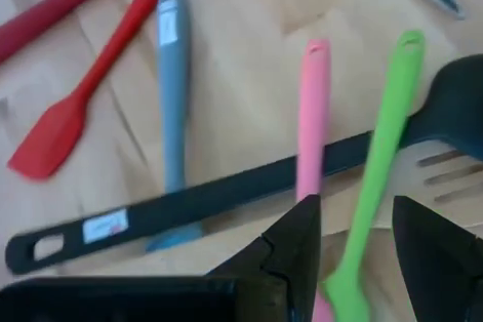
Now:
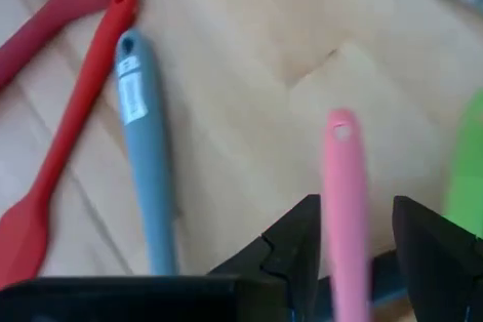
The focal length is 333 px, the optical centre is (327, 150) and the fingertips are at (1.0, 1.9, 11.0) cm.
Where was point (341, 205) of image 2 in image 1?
[310, 99]
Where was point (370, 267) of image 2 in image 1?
[323, 150]
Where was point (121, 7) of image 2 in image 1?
out of view
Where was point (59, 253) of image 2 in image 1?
[90, 139]
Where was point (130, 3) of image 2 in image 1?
out of view
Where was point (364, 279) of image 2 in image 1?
[318, 158]
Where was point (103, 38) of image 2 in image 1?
out of view
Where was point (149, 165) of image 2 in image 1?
[173, 78]
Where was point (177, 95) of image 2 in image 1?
[201, 36]
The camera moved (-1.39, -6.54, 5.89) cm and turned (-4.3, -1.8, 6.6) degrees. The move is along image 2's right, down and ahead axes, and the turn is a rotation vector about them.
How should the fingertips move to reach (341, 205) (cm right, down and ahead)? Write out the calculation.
Same point in image 1: (310, 99)
Lens distortion: small
Corrected for the turn = (310, 99) rotated by (4.3, 1.8, -6.6) degrees = (313, 75)
Shift in y = 75 − 205 = -130 px
Pixels from centre = 75 − 150 = -75 px
Depth = (focal length × move down − pixels from centre × move ahead) ÷ shift = (333 × (-6.54) − (-75) × 5.89) ÷ (-130) = (-2177.82 − (-441.75)) ÷ (-130) = -1736.07 ÷ (-130) = 13.4 cm
Right of the camera = (x − centre x) × depth ÷ focal length = (341 − 327) × 13.4 ÷ 333 = 0.6 cm
Down from the camera = (y − centre y) × depth ÷ focal length = (205 − 150) × 13.4 ÷ 333 = 2.2 cm
From the fingertips = (right, down, depth) − fingertips = (0.6, 2.2, 13.4) − (1.0, 1.9, 11.0) = (-0.4, 0.3, 2.4) cm
Would closing now pinch that exact spot? no
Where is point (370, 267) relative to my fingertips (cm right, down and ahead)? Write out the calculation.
Same point in image 1: (323, 150)
Lens distortion: small
Corrected for the turn = (323, 150) rotated by (4.3, 1.8, -6.6) degrees = (332, 125)
Shift in y = 125 − 267 = -142 px
Pixels from centre = 125 − 150 = -25 px
Depth = (focal length × move down − pixels from centre × move ahead) ÷ shift = (333 × (-6.54) − (-25) × 5.89) ÷ (-142) = (-2177.82 − (-147.25)) ÷ (-142) = -2030.57 ÷ (-142) = 14.3 cm
Right of the camera = (x − centre x) × depth ÷ focal length = (370 − 327) × 14.3 ÷ 333 = 1.8 cm
Down from the camera = (y − centre y) × depth ÷ focal length = (267 − 150) × 14.3 ÷ 333 = 5.0 cm
From the fingertips = (right, down, depth) − fingertips = (1.8, 5.0, 14.3) − (1.0, 1.9, 11.0) = (0.8, 3.1, 3.3) cm
Would closing now pinch that exact spot? no
